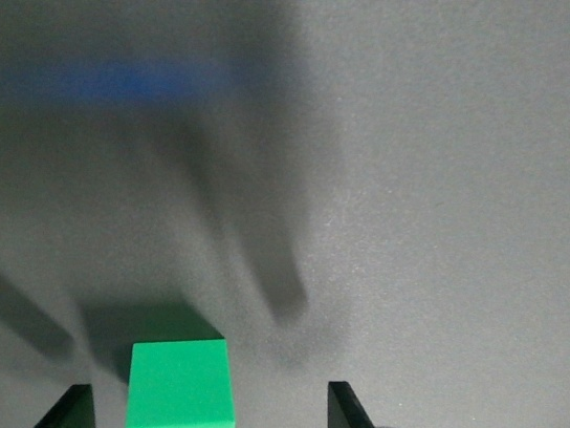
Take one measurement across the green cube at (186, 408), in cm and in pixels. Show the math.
Real size ≈ 3.4 cm
Edges: (127, 412), (233, 405)
Size in the image = √((233 - 127)² + (412 - 405)²) = 106 px
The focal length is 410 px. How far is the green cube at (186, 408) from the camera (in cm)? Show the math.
Depth = focal length · real size / size in the image = 410 · 3.4 / 106 = 13.2 cm
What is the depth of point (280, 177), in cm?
11.5
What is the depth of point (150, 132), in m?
0.103
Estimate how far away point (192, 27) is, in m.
0.089
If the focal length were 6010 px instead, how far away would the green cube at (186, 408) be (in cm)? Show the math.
Depth = focal length · real size / size in the image = 6010 · 3.4 / 106 = 192.8 cm
